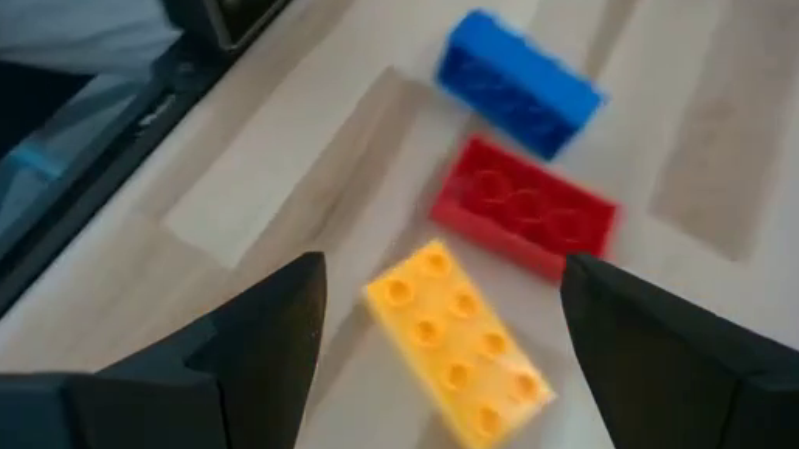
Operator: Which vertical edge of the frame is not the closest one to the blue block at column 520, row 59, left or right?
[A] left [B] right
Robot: [A] left
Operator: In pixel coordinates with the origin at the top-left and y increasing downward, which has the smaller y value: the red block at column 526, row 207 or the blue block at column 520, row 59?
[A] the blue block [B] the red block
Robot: [A] the blue block
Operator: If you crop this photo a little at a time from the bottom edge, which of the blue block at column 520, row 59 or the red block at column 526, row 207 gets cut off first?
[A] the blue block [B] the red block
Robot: [B] the red block
